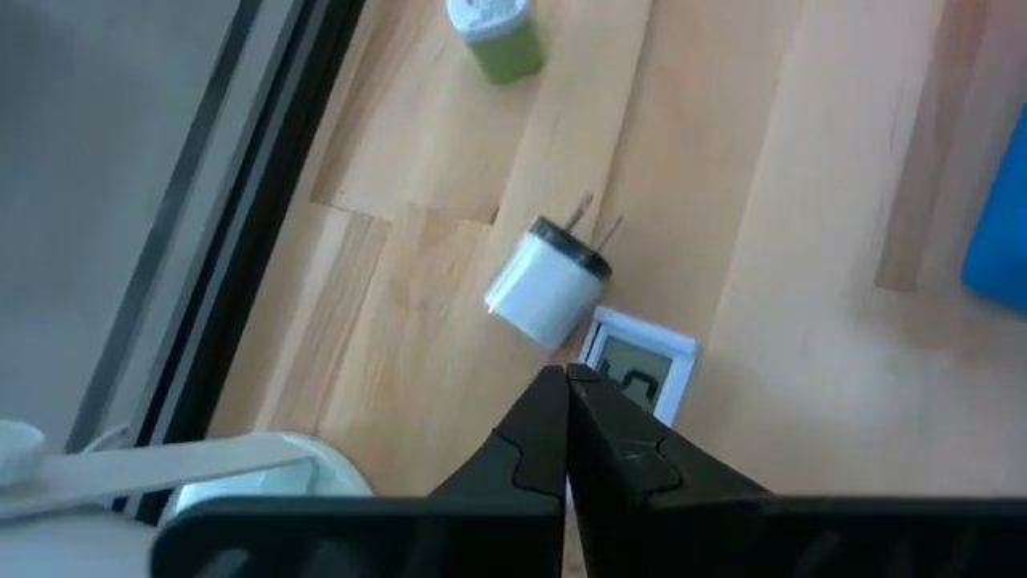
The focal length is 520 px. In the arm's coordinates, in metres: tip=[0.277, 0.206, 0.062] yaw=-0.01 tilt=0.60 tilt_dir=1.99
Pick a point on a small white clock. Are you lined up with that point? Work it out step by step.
Small white clock: at (636, 352)
Going straight down, the gripper lands at: (608, 387)
Error right in the picture ≈ 0.010 m
Error up in the picture ≈ 0.012 m
Picture right, in the arm's axes = (cos(yaw), sin(yaw)) = (cos(-0.01), sin(-0.01)) = (1.000, -0.010)
Picture up, in the arm's axes = (-sin(yaw), cos(yaw)) = (0.010, 1.000)
Move = error right * picture right + error up * picture up = 0.010 * (1.000, -0.010) + 0.012 * (0.010, 1.000) = (0.010, 0.012) m
New position = tip + move = (0.277, 0.206) + (0.010, 0.012) = (0.287, 0.218) m
Length of the move = sqrt(0.010^2 + 0.012^2) = 0.016 m
Lined up (within 0.02 m)? 0.016 < 0.02, so yes
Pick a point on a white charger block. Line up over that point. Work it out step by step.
White charger block: at (548, 286)
Going straight down, the gripper lands at: (608, 387)
Error right in the picture ≈ -0.014 m
Error up in the picture ≈ 0.031 m
Picture right, in the arm's axes = (cos(yaw), sin(yaw)) = (cos(-0.01), sin(-0.01)) = (1.000, -0.010)
Picture up, in the arm's axes = (-sin(yaw), cos(yaw)) = (0.010, 1.000)
Move = error right * picture right + error up * picture up = -0.014 * (1.000, -0.010) + 0.031 * (0.010, 1.000) = (-0.014, 0.031) m
New position = tip + move = (0.277, 0.206) + (-0.014, 0.031) = (0.263, 0.237) m
Length of the move = sqrt((-0.014)^2 + 0.031^2) = 0.034 m
Lined up before moving (within 0.02 m)? 0.034 >= 0.02, so no
